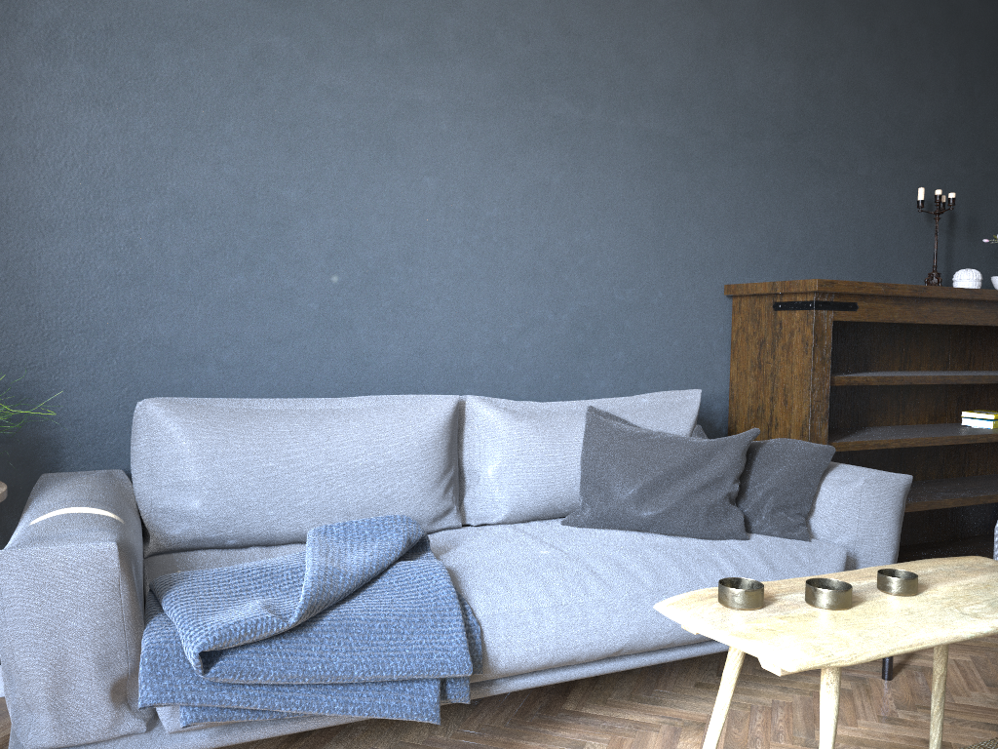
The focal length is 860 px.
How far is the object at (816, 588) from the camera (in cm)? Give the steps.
Edges: (717, 597), (917, 586)
Physical size ≈ 32.6 cm
Size in pixels = √((917 − 717)² + (597 − 586)²) = 200 px
Depth = focal length × physical size / size in pixels = 860 × 32.6 / 200 = 140.2 cm
